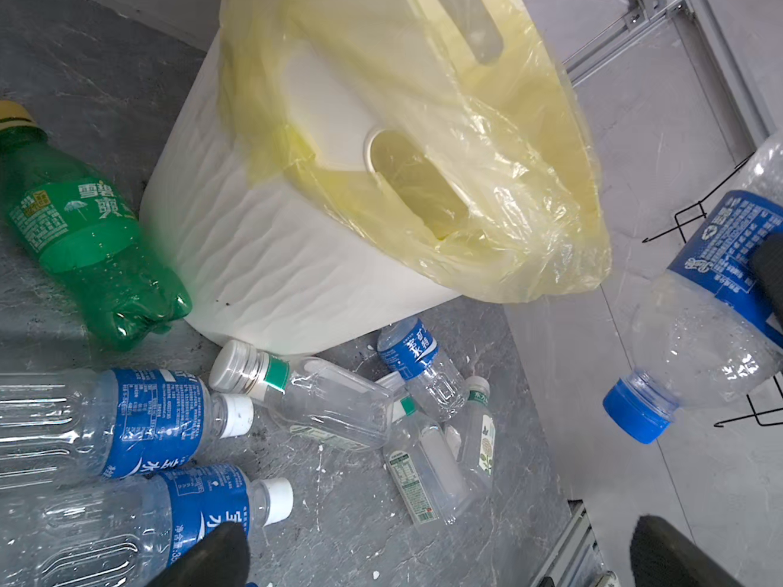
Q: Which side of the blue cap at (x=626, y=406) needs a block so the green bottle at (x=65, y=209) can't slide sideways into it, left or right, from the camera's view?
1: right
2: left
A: 2
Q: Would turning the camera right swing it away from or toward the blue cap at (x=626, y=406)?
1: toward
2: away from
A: 1
